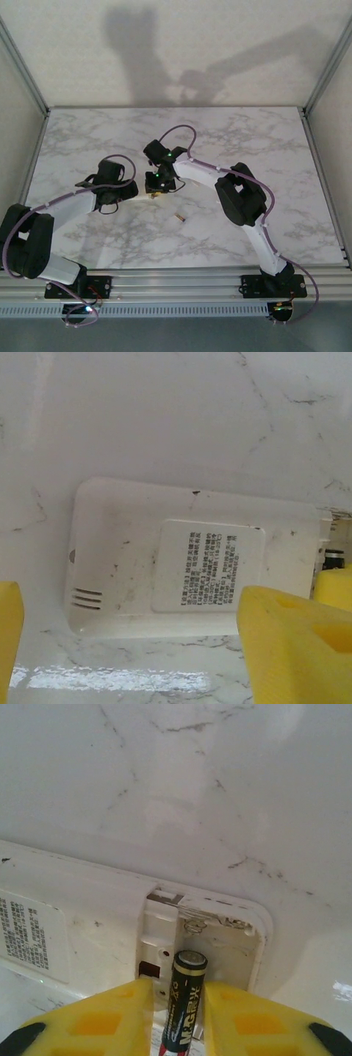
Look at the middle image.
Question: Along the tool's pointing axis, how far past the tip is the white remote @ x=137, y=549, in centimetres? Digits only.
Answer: 1.8

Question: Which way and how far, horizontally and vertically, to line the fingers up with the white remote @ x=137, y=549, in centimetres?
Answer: right by 0.2 and up by 0.5

